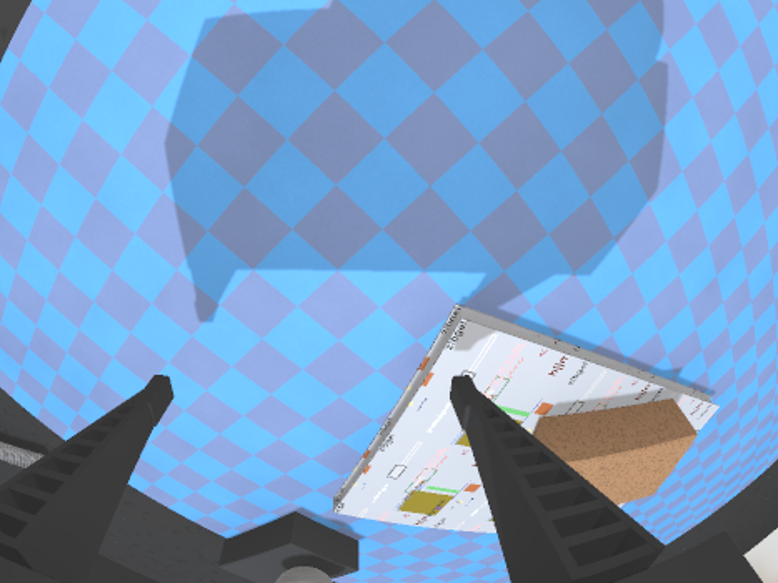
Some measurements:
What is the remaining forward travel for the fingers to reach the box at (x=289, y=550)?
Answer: 2.6cm
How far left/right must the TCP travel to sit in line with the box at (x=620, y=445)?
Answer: 11.1cm to the right
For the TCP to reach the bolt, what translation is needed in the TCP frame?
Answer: 19.7cm to the left / 9.2cm down / 3.8cm forward
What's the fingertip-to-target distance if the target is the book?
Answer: 7.3cm
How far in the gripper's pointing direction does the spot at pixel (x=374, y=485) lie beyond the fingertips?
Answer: 2.8cm
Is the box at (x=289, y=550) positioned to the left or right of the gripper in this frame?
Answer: left
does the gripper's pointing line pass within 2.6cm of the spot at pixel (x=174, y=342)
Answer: no
